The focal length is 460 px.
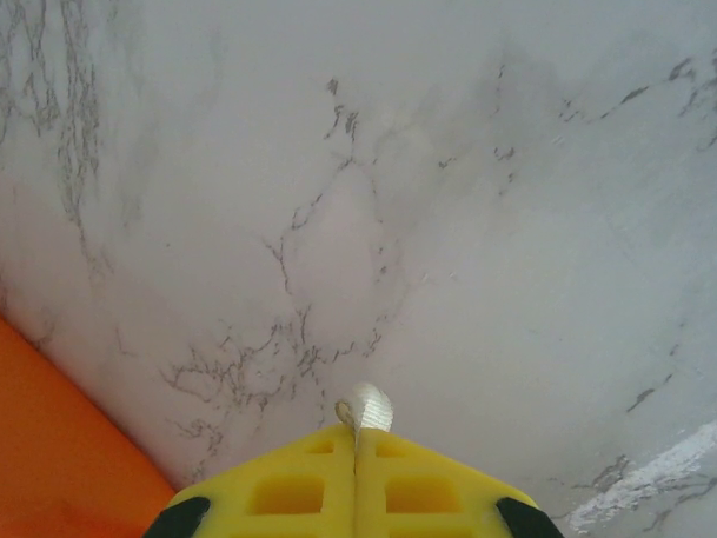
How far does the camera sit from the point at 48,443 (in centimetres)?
20.1

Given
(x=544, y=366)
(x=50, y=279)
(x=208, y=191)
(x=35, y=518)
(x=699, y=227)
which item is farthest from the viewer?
(x=50, y=279)

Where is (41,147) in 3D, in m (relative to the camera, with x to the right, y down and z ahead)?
(-0.129, -0.049, 0.185)

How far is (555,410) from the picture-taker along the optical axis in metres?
0.12

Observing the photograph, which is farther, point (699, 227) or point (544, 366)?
point (544, 366)

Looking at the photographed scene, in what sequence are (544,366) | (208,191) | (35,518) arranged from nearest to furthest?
(544,366) < (208,191) < (35,518)

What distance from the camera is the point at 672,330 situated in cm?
10.5

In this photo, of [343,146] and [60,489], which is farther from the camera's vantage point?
[60,489]

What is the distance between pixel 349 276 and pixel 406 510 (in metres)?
0.08

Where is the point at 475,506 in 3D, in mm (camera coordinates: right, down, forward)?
(16, 32, 62)

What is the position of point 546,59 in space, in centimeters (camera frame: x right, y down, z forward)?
(4.0, -4.4, 9.8)

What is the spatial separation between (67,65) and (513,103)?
155 mm

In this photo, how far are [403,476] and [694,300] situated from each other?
77mm

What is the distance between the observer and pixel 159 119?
0.15 m

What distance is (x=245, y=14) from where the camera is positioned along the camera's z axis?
0.412 ft

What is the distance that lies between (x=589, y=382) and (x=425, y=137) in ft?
0.24

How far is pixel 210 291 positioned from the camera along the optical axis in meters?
0.17

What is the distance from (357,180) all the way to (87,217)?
0.411ft

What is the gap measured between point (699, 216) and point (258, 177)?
4.42 inches

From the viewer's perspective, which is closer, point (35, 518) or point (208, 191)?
point (208, 191)

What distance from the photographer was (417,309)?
0.13 meters

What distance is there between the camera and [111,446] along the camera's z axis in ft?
0.70

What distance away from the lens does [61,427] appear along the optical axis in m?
0.21
